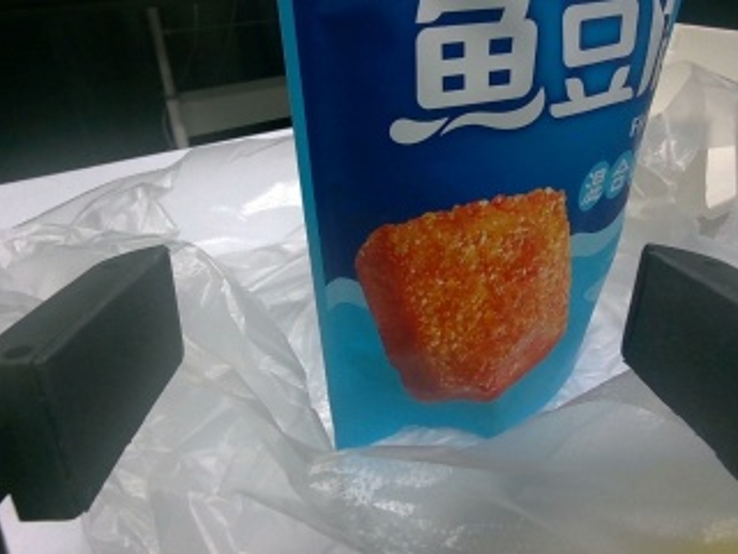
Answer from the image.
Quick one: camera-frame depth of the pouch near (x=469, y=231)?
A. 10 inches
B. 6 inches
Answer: B. 6 inches
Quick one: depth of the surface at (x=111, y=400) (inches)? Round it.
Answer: 3 inches
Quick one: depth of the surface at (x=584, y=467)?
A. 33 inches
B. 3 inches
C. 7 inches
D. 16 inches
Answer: C. 7 inches
